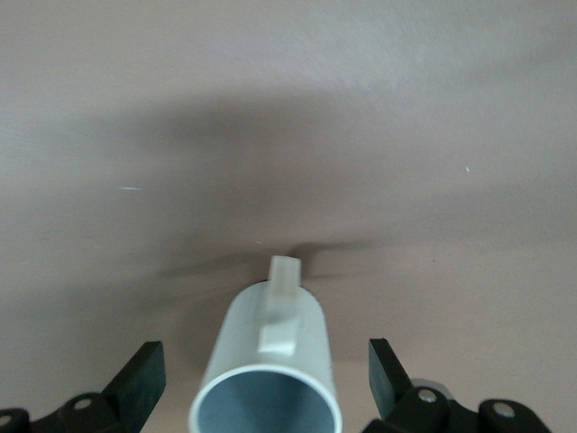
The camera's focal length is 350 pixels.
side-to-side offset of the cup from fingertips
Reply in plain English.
That's 0.8 cm right.
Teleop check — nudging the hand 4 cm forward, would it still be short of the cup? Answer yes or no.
Yes
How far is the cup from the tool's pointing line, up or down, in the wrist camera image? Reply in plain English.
Shift 7.6 cm down to line up.
